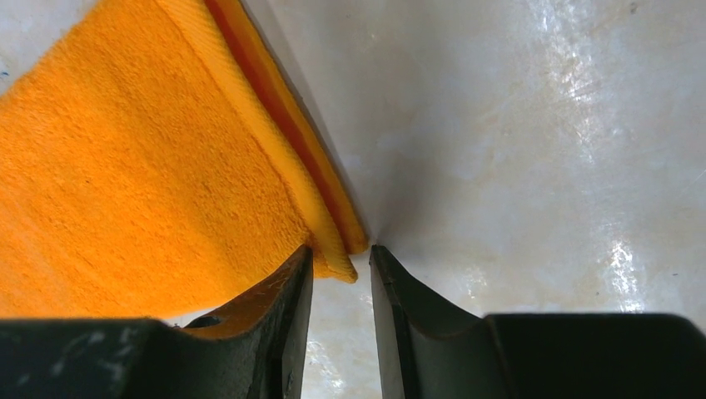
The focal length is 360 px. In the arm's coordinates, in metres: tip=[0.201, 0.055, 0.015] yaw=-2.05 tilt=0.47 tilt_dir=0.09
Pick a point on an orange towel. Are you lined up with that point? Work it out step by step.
Orange towel: at (170, 184)
Where the gripper would land: (343, 251)
Offset right in the picture ≈ -0.075 m
Offset up in the picture ≈ 0.022 m
Picture right, in the arm's axes = (cos(yaw), sin(yaw)) = (cos(-2.05), sin(-2.05)) = (-0.461, -0.887)
Picture up, in the arm's axes = (-sin(yaw), cos(yaw)) = (0.887, -0.461)
Move = offset right * picture right + offset up * picture up = -0.075 * (-0.461, -0.887) + 0.022 * (0.887, -0.461) = (0.054, 0.056) m
Goal = tip + move = (0.201, 0.055) + (0.054, 0.056) = (0.255, 0.111) m
Distance to move = sqrt(0.054^2 + 0.056^2) = 0.078 m
Lined up (within 0.02 m)? 0.078 >= 0.02, so no
